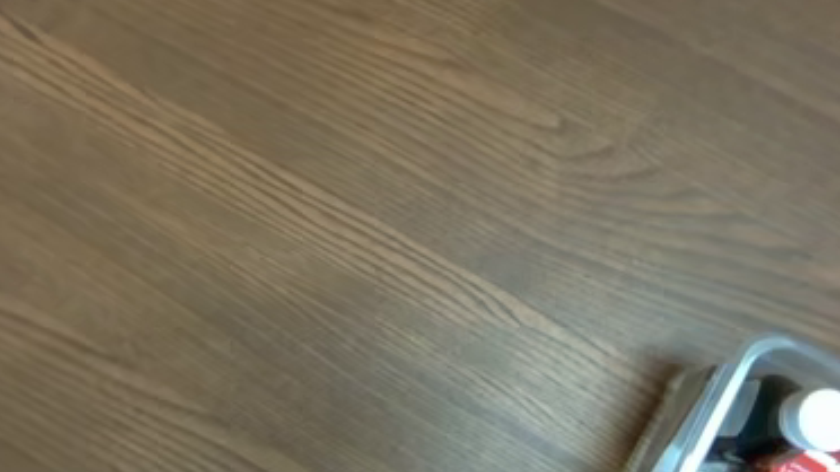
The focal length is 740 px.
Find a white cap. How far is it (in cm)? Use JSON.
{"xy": [818, 421], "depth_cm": 34.6}
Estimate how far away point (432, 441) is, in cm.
46.3
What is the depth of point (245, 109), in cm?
49.4
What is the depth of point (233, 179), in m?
0.487
